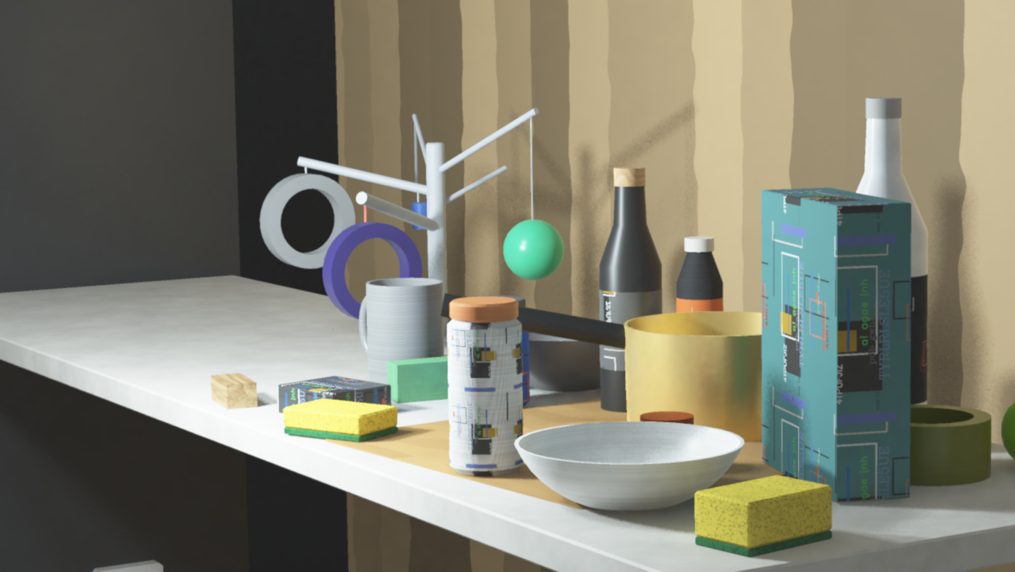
1. What's the camera depth reading for the block near x=418, y=380 in cm? Return JSON.
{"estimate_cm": 225}
2. how far the bottle near x=626, y=278 from the box near x=837, y=340
Report lengths in cm. Return JSON.
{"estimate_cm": 44}
3. Which object, the ball near x=533, y=250 or the box near x=837, y=340, has more distance to the camera? Return JSON.
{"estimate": "ball"}
4. Can you see whether the spot at x=882, y=9 or the spot at x=244, y=195 is farther from the camera? Return JSON.
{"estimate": "spot at x=244, y=195"}
5. Identify whichever of the spot at x=858, y=247 and the spot at x=947, y=166 lies farther from the camera. Return JSON.
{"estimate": "spot at x=947, y=166"}
6. Give me the depth of the bottle near x=626, y=278. Report lengths in cm. Return JSON.
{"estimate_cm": 215}
7. I need to know which is nearer the camera, the spot at x=781, y=194 or the spot at x=349, y=294. Return JSON.
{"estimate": "spot at x=781, y=194"}
8. Is the gap between the camera and the spot at x=642, y=62 smaller than 100 centimeters? Return JSON.
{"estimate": false}
